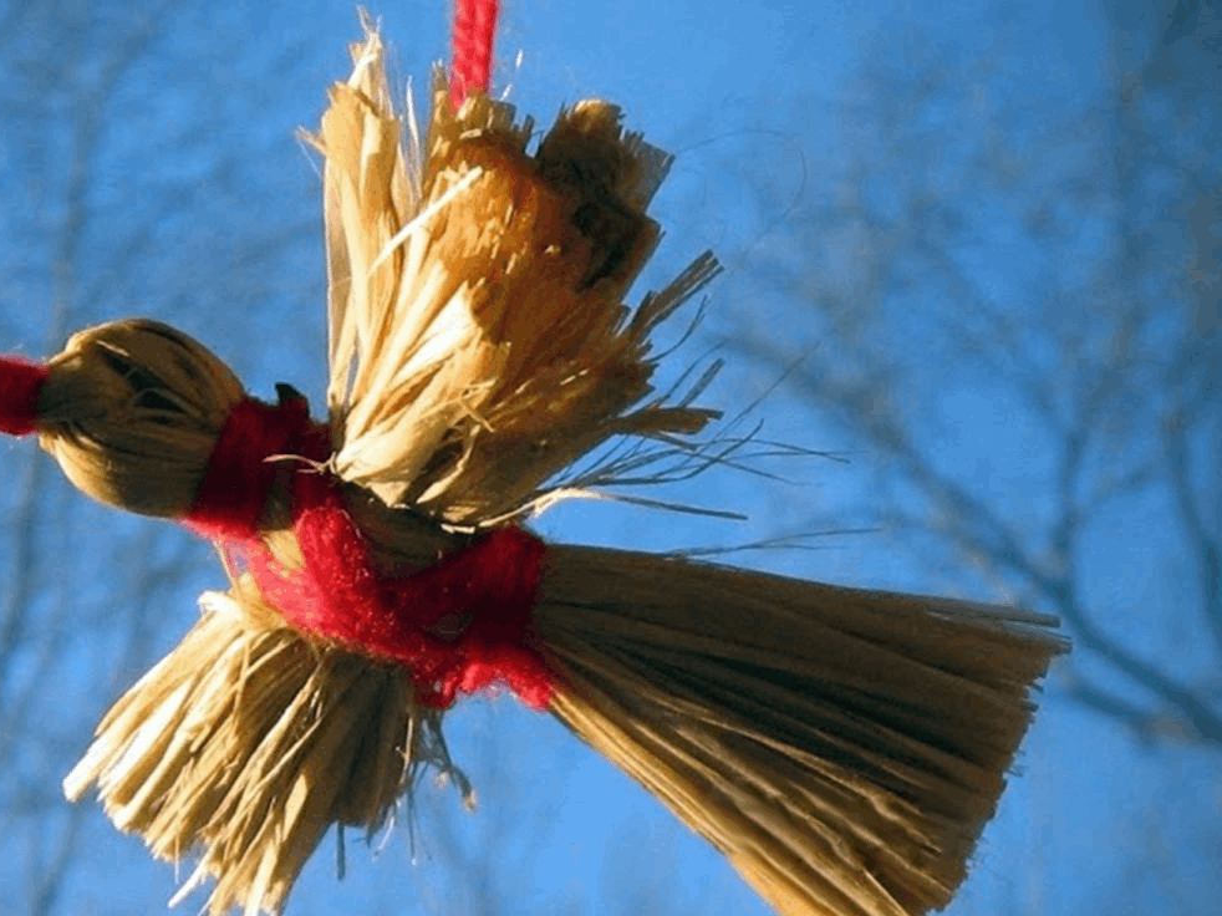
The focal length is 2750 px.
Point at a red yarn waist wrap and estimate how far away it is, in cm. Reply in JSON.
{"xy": [355, 578], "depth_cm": 30.7}
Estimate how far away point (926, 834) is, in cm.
31.0
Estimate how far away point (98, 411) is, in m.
0.301
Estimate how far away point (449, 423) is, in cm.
30.0
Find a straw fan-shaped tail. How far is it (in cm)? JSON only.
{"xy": [803, 731], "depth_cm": 31.1}
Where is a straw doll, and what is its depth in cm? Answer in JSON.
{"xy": [468, 576], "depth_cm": 31.1}
